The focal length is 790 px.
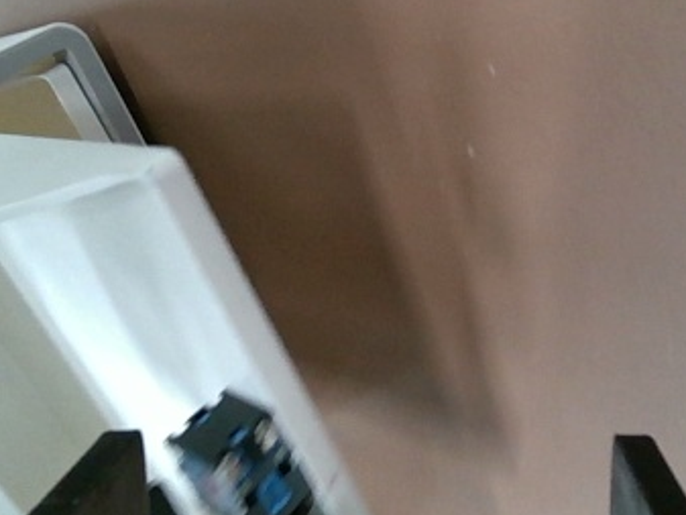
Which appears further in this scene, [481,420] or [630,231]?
[481,420]

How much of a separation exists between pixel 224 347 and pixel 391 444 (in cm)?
19.3

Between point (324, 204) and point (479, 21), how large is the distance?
5.38 inches

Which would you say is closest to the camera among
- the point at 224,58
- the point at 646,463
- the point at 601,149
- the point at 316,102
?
the point at 646,463

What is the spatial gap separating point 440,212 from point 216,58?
124mm

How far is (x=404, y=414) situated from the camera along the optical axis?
1.359 ft

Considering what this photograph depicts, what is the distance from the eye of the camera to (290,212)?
0.377 meters

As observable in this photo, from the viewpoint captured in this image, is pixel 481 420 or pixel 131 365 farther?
pixel 131 365

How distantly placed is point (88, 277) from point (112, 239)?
0.053 m

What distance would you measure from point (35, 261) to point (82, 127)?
7.5cm

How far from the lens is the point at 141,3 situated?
14.24 inches

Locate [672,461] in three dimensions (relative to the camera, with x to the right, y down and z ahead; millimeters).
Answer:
(123, 76, 291)

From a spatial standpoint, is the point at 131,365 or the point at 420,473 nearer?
the point at 131,365

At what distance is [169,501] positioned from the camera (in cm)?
38.9

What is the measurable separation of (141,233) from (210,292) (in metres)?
0.047

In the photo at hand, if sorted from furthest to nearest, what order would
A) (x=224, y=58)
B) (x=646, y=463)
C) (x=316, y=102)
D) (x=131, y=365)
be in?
(x=131, y=365) > (x=224, y=58) > (x=316, y=102) > (x=646, y=463)

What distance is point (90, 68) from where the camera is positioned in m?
0.405

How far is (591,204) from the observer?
0.807 feet

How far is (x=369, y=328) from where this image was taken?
15.24 inches

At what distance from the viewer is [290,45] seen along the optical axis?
1.002 feet

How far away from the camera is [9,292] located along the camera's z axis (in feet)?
1.418

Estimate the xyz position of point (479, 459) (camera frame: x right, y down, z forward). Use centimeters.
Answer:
(6.7, 9.7, 38.8)

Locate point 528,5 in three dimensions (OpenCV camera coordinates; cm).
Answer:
(5.3, -7.3, 21.9)
